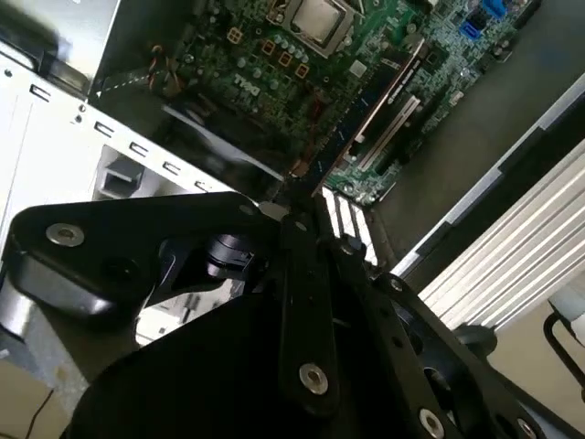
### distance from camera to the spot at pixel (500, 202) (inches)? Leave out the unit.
9

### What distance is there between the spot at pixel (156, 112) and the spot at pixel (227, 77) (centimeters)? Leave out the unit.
11

